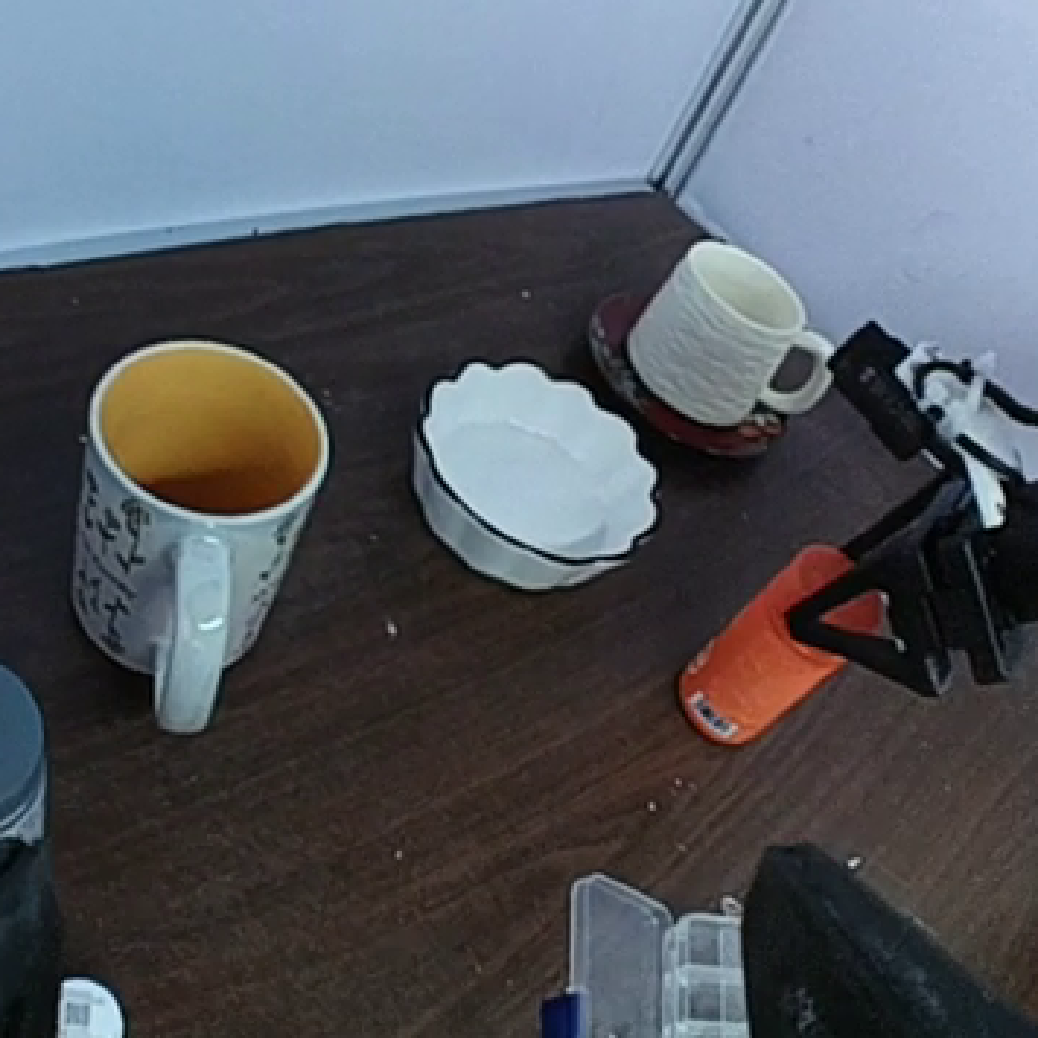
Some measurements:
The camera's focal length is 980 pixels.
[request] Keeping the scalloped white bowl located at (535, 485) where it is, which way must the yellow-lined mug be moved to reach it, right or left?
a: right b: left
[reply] a
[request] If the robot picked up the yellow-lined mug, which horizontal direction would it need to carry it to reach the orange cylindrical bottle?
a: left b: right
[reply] b
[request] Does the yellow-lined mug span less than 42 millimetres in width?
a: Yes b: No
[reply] b
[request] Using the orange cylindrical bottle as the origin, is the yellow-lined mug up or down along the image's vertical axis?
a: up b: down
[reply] a
